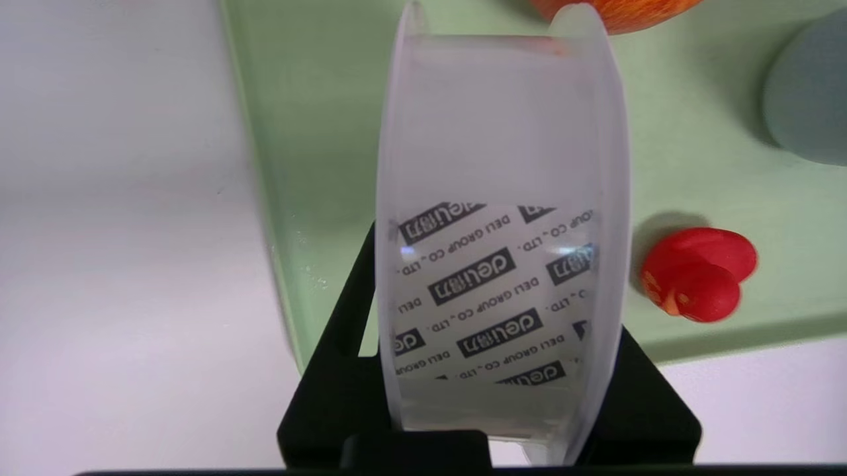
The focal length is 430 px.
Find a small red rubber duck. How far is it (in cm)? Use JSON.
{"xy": [701, 262], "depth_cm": 19.3}
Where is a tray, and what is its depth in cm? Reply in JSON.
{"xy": [716, 179], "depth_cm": 21.3}
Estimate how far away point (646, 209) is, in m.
0.214
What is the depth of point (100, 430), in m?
0.219
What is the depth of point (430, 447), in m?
0.061
